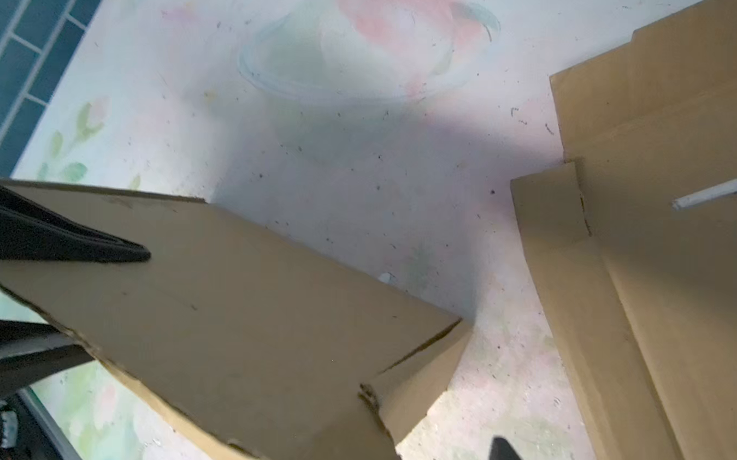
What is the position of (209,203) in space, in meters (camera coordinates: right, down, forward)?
(-0.158, -0.023, 0.386)

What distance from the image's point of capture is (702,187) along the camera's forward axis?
22.5 cm

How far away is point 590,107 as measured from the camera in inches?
9.52

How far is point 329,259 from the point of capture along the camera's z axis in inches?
12.58

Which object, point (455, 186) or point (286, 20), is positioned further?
point (286, 20)

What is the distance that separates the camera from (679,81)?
0.227 meters

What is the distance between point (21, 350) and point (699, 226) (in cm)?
37.8

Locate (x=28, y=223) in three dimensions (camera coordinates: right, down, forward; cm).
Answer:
(-13.5, -0.2, 15.8)

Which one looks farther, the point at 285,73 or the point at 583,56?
the point at 285,73

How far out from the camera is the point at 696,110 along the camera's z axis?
0.233 m

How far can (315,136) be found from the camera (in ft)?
1.181

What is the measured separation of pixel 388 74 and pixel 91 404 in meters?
0.436

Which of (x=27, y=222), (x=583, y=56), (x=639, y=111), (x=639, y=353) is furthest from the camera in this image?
(x=583, y=56)

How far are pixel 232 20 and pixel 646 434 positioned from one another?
523mm

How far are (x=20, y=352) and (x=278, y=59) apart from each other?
31.9 cm

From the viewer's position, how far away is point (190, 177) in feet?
1.360

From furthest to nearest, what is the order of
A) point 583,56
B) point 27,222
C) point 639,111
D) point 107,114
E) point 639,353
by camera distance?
point 107,114 → point 583,56 → point 639,111 → point 639,353 → point 27,222

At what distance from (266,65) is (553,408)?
1.301 feet

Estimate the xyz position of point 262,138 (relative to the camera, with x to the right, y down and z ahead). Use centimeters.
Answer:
(-10.5, -8.5, 38.6)

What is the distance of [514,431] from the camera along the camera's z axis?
237 mm

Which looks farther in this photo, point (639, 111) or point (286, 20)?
point (286, 20)

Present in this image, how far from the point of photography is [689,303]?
21.4cm

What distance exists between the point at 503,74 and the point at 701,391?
24.4 centimetres
